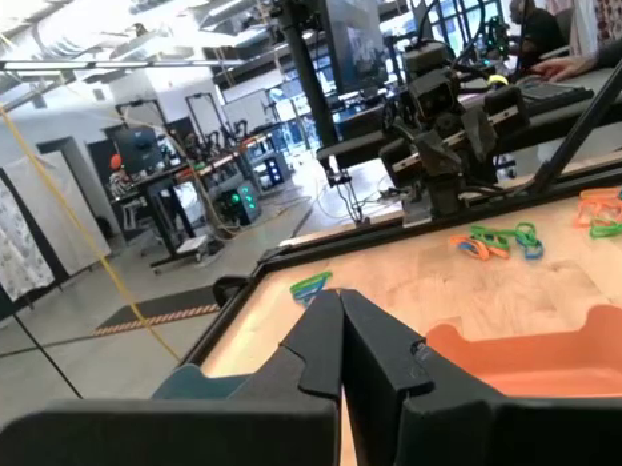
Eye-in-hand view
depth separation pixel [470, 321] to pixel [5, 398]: 2.5 metres.
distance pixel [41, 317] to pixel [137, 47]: 3.4 metres.
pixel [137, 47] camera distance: 5.3 metres.
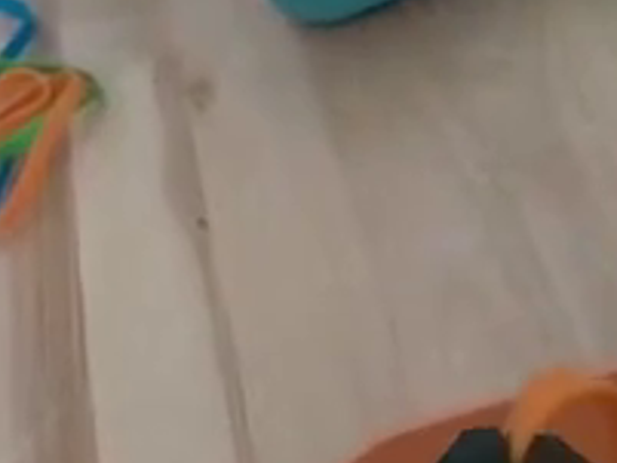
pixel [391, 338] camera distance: 0.3 metres.
